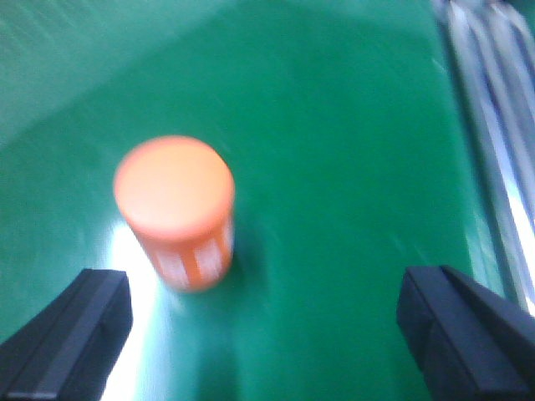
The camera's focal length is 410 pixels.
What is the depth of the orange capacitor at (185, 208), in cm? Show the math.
Real span ≈ 4.6 cm
Edges: (138, 238), (232, 180)
Span in the image = √((232 - 138)² + (238 - 180)²) = 110 px
Depth = focal length · real span / span in the image = 410 · 4.6 / 110 = 17.1 cm
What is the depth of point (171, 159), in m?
0.178
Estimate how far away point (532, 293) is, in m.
0.245
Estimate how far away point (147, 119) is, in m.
0.282
